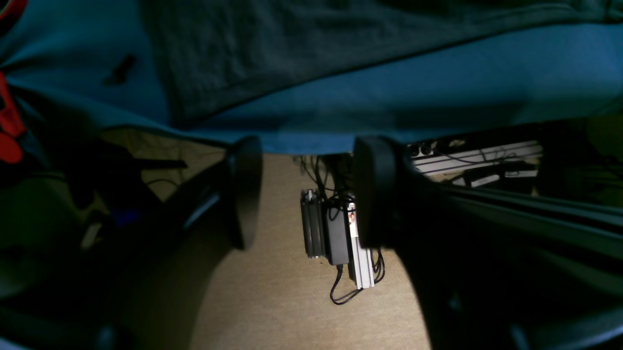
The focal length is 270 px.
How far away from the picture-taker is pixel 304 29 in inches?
6.89

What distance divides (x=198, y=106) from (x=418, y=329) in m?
1.116

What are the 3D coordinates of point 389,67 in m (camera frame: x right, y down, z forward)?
(0.050, -0.075, 0.181)

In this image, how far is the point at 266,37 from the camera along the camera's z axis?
174 millimetres

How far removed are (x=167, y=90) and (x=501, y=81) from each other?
0.754ft

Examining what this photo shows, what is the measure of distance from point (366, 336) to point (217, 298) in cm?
56.5

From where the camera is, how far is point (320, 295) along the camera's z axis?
96.3 centimetres

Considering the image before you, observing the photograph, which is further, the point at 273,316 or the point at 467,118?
the point at 273,316

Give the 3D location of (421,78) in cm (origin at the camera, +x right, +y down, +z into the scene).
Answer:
(7.3, -6.9, 18.3)

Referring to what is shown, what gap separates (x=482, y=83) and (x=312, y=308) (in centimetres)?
96.0

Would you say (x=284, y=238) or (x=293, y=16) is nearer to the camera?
(x=293, y=16)

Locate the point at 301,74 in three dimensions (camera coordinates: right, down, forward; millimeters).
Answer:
(-10, -69, 176)

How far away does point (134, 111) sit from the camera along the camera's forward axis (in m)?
0.174

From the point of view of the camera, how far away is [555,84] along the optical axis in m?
0.189

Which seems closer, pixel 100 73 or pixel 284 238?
pixel 100 73

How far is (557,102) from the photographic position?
0.652ft

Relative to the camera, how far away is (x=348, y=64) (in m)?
0.178

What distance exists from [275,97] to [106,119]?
0.347 ft

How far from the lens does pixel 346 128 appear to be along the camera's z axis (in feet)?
0.632

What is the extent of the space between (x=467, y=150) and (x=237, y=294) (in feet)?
3.157

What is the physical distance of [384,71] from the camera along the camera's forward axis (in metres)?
0.181
